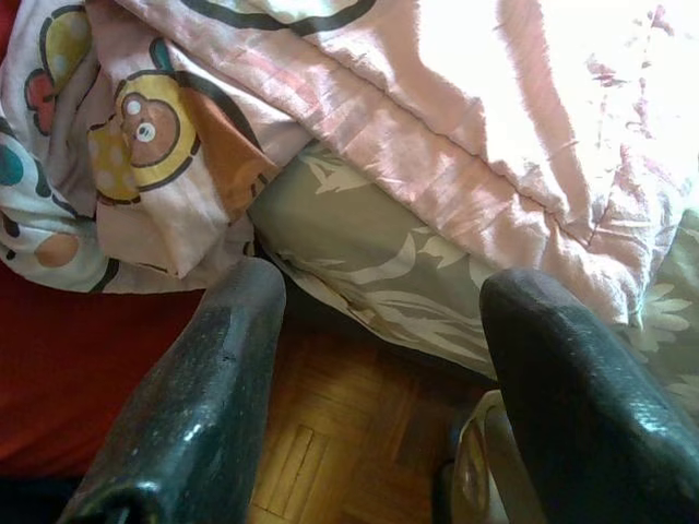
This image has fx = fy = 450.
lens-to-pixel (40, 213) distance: 33 centimetres
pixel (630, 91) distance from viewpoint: 30 centimetres
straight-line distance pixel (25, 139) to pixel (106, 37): 10 centimetres
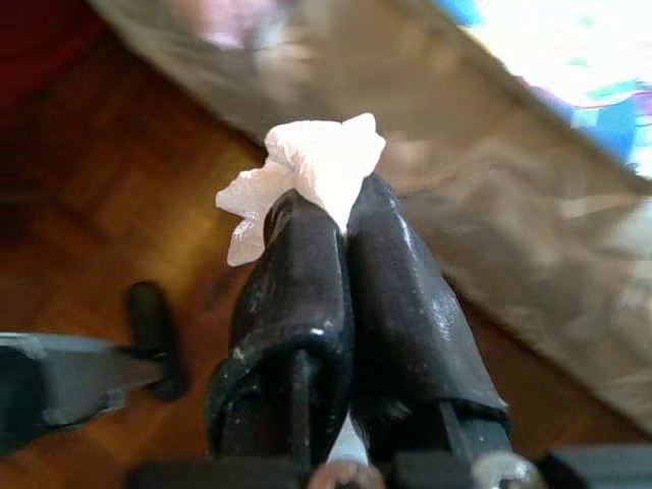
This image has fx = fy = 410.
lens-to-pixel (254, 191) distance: 10 centimetres
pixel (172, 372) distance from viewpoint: 65 centimetres
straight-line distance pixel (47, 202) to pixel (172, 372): 47 centimetres
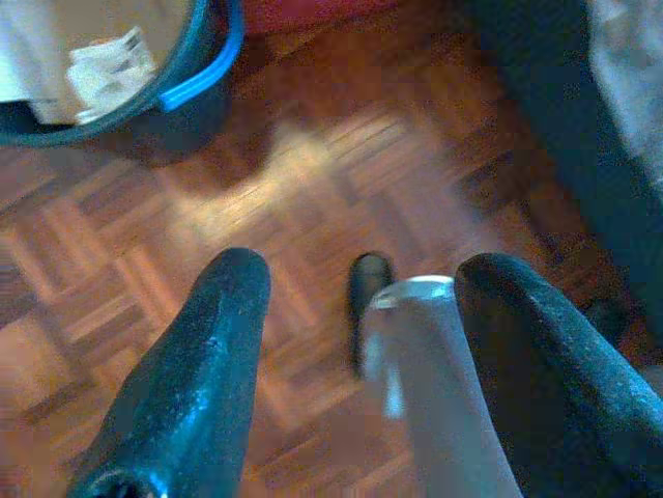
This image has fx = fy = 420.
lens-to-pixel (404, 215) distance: 63 centimetres
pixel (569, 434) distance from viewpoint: 6 centimetres
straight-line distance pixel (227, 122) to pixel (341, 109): 17 centimetres
